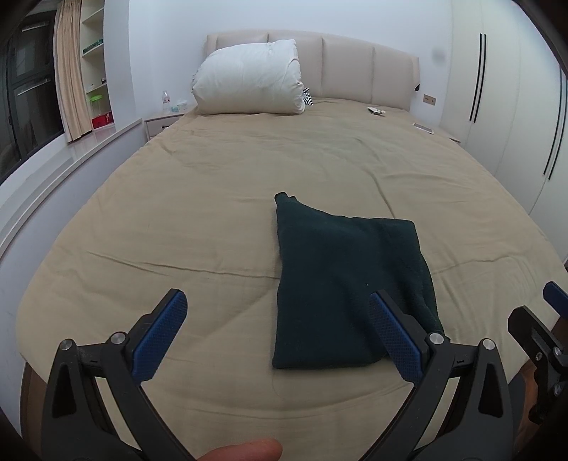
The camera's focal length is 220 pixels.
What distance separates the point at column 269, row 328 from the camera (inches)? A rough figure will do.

10 inches, roughly.

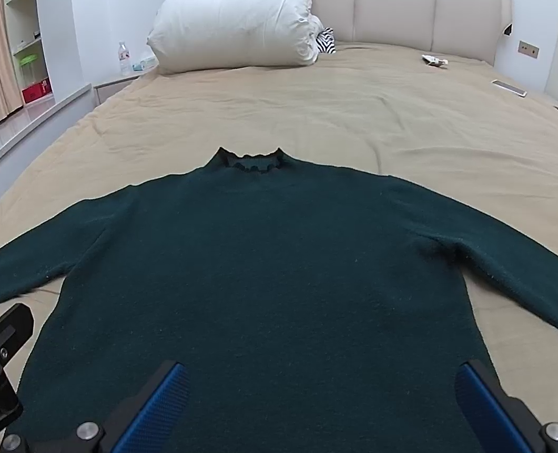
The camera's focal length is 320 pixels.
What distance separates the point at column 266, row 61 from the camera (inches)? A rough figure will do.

45 inches, roughly.

